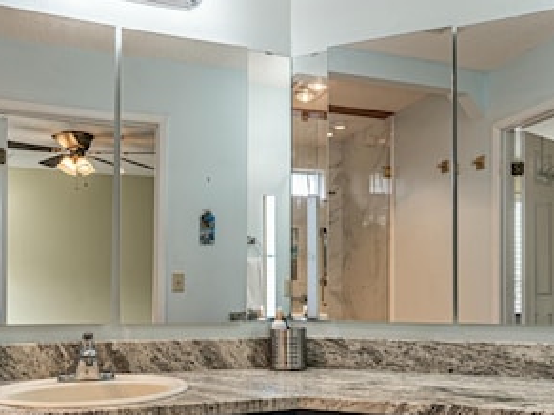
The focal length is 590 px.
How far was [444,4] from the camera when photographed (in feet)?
7.02

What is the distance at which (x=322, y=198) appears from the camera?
220 centimetres

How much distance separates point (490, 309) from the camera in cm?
191

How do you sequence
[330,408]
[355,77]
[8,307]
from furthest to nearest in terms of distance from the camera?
[355,77] → [8,307] → [330,408]

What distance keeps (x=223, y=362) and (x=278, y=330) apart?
0.22 m

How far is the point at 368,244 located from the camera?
212 cm

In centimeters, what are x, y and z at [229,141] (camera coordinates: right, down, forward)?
(-17, -23, 219)

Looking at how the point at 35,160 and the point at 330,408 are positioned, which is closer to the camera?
the point at 330,408

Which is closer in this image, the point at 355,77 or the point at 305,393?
the point at 305,393

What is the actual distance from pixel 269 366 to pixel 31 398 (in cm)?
79

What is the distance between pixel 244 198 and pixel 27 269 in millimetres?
767

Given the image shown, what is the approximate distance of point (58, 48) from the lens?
79.1 inches

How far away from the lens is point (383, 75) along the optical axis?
218 centimetres

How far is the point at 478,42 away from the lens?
206 cm

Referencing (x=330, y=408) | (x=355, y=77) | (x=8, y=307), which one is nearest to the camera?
(x=330, y=408)

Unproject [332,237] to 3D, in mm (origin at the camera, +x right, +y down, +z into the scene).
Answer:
(203, 114, 2166)

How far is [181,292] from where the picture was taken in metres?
2.05

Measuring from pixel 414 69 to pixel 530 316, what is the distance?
0.93 meters

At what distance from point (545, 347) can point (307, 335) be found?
800mm

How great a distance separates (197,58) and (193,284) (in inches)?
31.5

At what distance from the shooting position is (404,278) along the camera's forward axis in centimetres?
205

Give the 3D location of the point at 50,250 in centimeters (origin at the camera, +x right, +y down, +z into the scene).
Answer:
(-72, 14, 191)

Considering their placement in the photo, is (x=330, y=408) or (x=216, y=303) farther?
(x=216, y=303)
